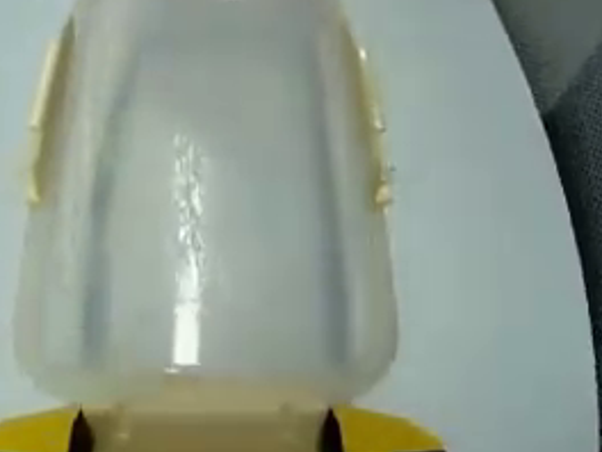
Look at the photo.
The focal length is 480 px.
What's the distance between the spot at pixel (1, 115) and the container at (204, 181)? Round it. Going straight from the spot at pixel (1, 115) to the container at (204, 181) covers 0.13m.
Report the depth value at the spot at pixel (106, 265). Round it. The estimated depth of the spot at pixel (106, 265) from the camera is 0.17m.
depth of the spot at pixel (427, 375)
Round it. From the lens, the spot at pixel (427, 375) is about 0.19m away.
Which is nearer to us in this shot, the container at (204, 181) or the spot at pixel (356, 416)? Weighing the container at (204, 181) against the spot at pixel (356, 416) for camera distance, the nearer is the spot at pixel (356, 416).
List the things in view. Translucent container, pale surface, yellow gripper parts, dark grey textured area
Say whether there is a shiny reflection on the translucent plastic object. Yes, a bright reflection shows on it.
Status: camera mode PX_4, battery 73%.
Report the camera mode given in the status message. PX_4
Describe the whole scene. A translucent, whitish plastic container with cream-coloured clips on its sides rests on a pale surface with a curved edge. Yellow parts, likely the gripper's, show along the bottom of the view. A dark grey textured area is visible on the right, beyond the surface.
